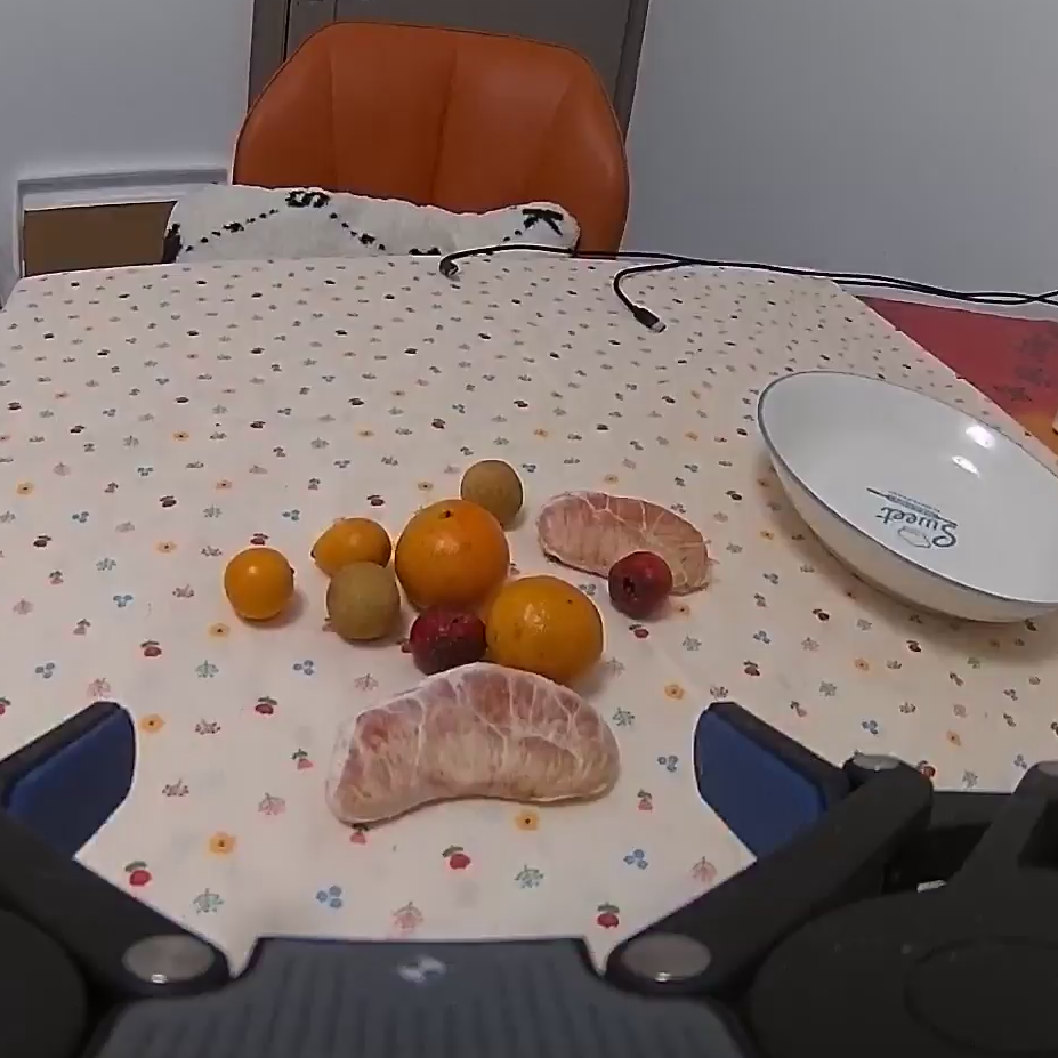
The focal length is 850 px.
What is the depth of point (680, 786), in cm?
25.3
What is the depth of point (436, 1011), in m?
0.054
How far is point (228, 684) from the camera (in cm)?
27.0
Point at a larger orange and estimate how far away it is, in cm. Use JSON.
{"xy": [455, 547], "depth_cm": 29.3}
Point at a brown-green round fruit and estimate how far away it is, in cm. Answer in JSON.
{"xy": [360, 599], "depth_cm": 28.5}
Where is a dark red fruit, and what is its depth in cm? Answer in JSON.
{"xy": [442, 640], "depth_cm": 27.4}
